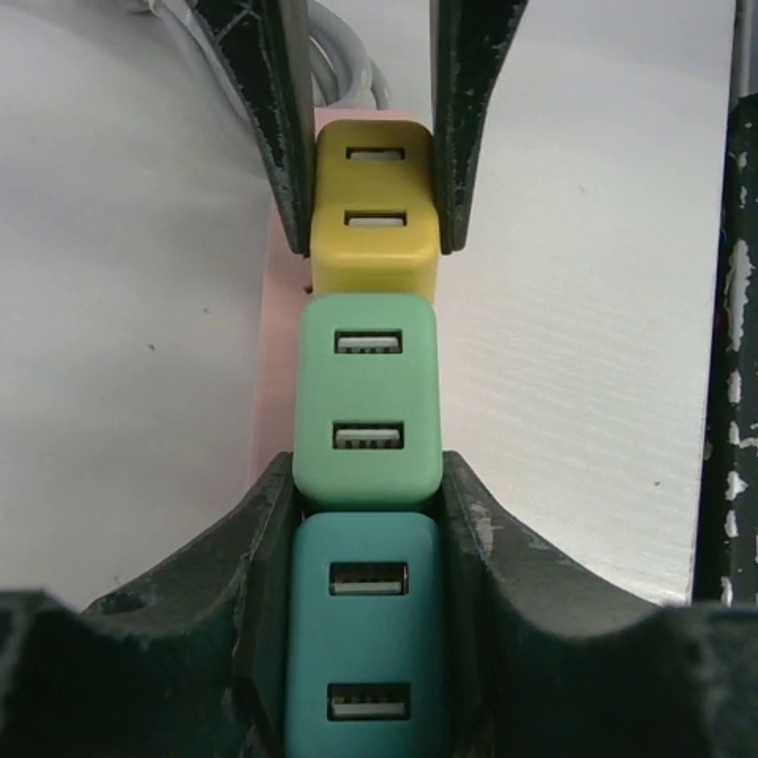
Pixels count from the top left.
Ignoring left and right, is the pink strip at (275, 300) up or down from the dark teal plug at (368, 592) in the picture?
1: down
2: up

2: up

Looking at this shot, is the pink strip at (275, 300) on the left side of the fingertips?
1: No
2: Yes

2: Yes

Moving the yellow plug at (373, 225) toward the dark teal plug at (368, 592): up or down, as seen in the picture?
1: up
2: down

2: down

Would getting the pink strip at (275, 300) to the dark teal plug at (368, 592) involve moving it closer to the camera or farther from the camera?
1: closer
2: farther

1: closer

